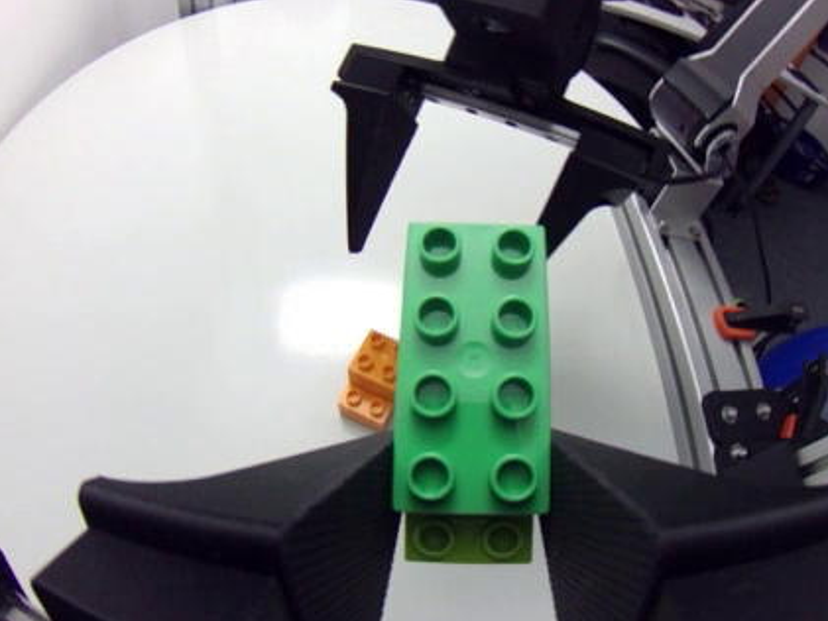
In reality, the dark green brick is 3.2 cm wide.
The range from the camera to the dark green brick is 9.4 cm.
